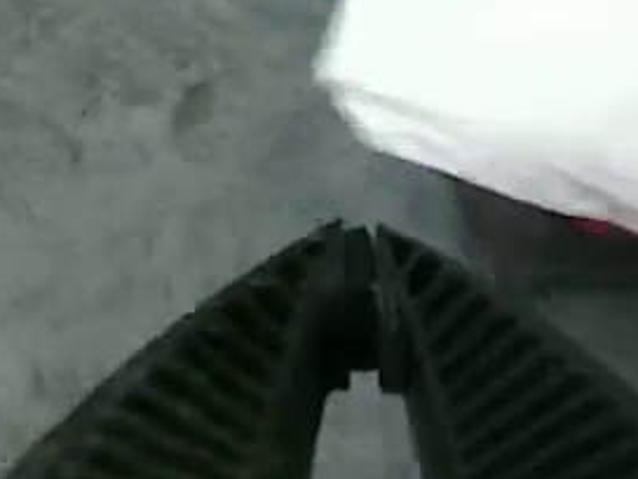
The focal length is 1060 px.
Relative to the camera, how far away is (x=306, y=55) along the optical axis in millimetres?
274

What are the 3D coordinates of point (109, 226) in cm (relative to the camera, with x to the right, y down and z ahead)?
(-5.0, -0.4, 26.7)

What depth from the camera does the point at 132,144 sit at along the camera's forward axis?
26.9 centimetres

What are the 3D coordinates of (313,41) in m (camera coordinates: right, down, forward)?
(-0.002, -0.051, 0.275)

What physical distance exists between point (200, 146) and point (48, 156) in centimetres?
3.6

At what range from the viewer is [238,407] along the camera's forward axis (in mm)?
105

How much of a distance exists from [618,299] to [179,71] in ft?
0.416

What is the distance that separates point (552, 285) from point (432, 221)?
35mm

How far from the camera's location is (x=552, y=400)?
0.102 meters

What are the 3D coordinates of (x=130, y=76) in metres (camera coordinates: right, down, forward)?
(-0.047, -0.041, 0.271)

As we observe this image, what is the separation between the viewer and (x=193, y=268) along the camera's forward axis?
0.876 ft

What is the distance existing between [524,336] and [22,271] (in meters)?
0.180

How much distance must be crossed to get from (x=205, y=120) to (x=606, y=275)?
110mm

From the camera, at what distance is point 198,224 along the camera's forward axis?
10.56 inches

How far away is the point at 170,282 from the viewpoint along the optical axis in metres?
0.266

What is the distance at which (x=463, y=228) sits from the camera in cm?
27.2

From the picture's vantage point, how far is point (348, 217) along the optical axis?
10.64 inches
